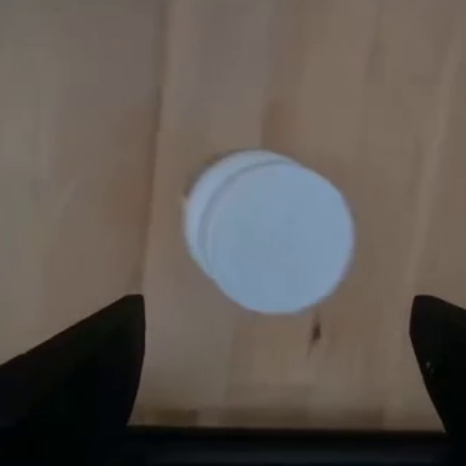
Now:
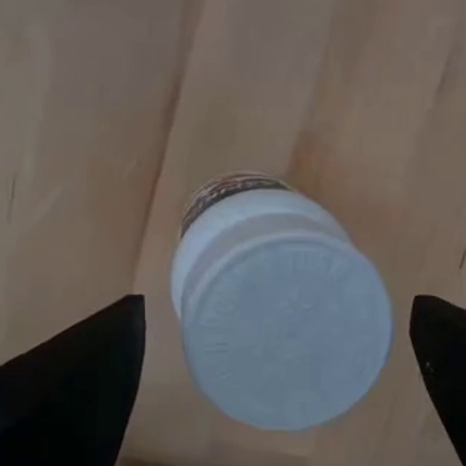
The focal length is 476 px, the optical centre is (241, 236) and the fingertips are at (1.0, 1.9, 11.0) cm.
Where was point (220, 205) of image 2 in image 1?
[213, 168]
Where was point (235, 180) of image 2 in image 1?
[221, 153]
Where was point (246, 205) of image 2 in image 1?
[234, 162]
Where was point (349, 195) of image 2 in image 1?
[312, 154]
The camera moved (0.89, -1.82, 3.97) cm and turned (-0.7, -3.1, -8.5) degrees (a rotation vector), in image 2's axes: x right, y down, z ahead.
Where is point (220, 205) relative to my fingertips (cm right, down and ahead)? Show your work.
Match in image 1: (213, 168)
Lens distortion: small
Without the rotation = (213, 168) rotated by (0.7, 3.1, 8.5) degrees = (249, 161)
Disparity in y = 161 - 205 = -44 px
Pixels from centre = 161 - 236 = -75 px
Depth = (focal length · move down - pixels from centre · move ahead) / disparity = (476 · (-1.82) - (-75) · 3.97) / (-44) = (-866.32 - (-297.75)) / (-44) = -568.57 / (-44) = 12.9 cm
Right of the camera = (x - centre x) · depth / focal length = (220 - 241) · 12.9 / 476 = -0.6 cm
Down from the camera = (y - centre y) · depth / focal length = (205 - 236) · 12.9 / 476 = -0.8 cm
From the fingertips = (right, down, depth) - fingertips = (-0.6, -0.8, 12.9) - (1.0, 1.9, 11.0) = (-1.6, -2.7, 1.9) cm
Between the fingers? no
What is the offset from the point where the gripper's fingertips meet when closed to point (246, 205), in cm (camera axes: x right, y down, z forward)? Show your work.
Match in image 1: (234, 162)
Lens distortion: small
Without the rotation = (234, 162) rotated by (0.7, 3.1, 8.5) degrees = (271, 158)
Disparity in y = 158 - 205 = -47 px
Pixels from centre = 158 - 236 = -78 px
Depth = (focal length · move down - pixels from centre · move ahead) / disparity = (476 · (-1.82) - (-78) · 3.97) / (-47) = (-866.32 - (-309.66)) / (-47) = -556.66 / (-47) = 11.8 cm
Right of the camera = (x - centre x) · depth / focal length = (246 - 241) · 11.8 / 476 = 0.1 cm
Down from the camera = (y - centre y) · depth / focal length = (205 - 236) · 11.8 / 476 = -0.8 cm
From the fingertips = (right, down, depth) - fingertips = (0.1, -0.8, 11.8) - (1.0, 1.9, 11.0) = (-0.9, -2.7, 0.8) cm
Between the fingers? no
